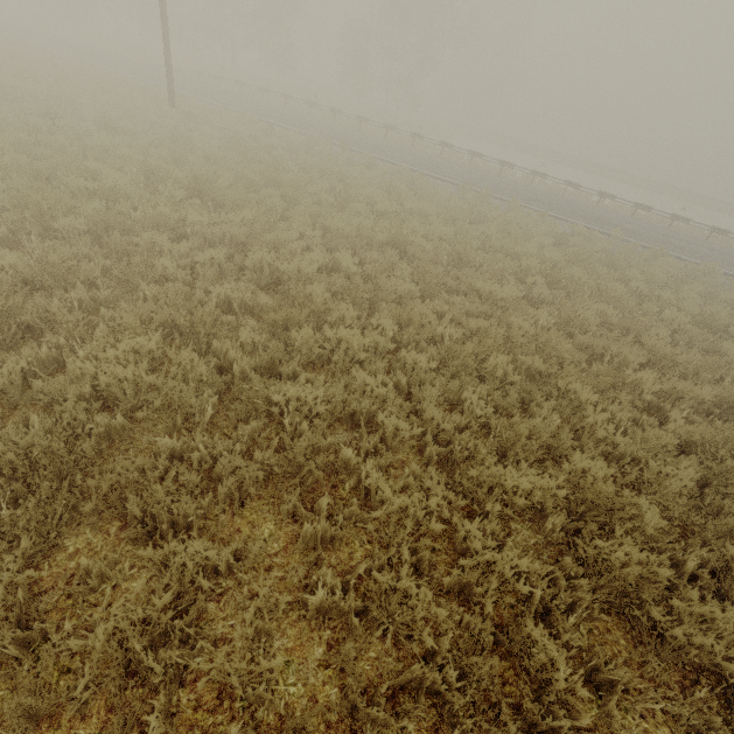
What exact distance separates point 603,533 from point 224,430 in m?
4.28

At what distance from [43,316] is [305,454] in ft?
11.5

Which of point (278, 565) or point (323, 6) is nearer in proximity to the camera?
point (278, 565)

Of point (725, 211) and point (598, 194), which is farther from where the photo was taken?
point (725, 211)

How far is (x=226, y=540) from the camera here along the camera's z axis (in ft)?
10.8

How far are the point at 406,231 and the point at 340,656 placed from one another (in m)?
8.74

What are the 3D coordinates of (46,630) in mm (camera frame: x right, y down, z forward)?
(-2136, 1755, 2477)

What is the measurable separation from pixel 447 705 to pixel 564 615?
1.22 metres

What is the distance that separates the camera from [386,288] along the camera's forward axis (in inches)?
276

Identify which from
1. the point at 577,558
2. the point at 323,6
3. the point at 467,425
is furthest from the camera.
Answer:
the point at 323,6

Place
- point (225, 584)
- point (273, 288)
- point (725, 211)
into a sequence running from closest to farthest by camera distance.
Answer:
1. point (225, 584)
2. point (273, 288)
3. point (725, 211)

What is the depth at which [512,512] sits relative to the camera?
4204 mm

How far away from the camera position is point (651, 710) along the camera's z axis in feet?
9.87

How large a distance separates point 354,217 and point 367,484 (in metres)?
8.28

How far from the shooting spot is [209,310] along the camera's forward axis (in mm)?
5352

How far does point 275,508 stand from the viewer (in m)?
3.64

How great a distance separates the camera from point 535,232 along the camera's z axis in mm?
13294

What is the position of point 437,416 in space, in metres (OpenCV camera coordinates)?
(0.84, 0.59, 4.52)

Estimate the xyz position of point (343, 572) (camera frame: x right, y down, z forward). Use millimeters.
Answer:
(-207, 1805, 3278)

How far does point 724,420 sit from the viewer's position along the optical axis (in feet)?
21.6

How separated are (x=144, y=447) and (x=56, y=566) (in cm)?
116
